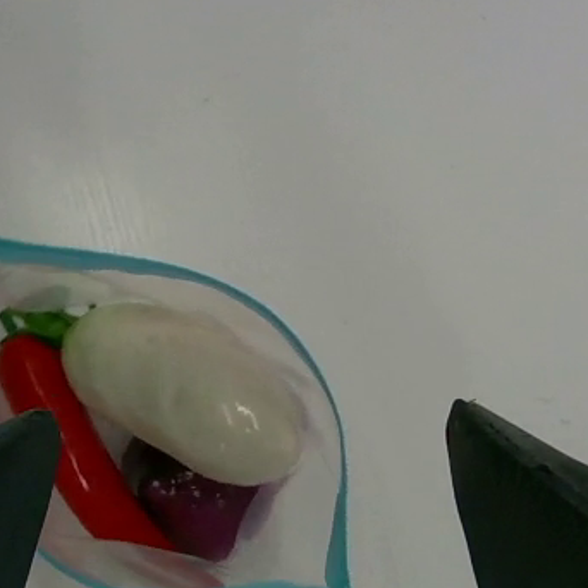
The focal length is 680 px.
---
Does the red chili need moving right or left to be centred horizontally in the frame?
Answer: right
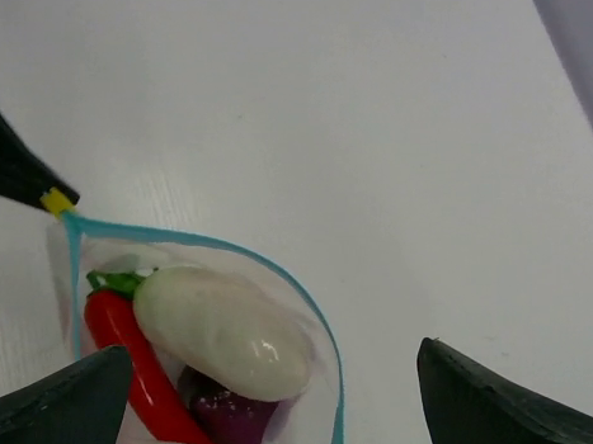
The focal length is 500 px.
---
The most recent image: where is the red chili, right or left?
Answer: left
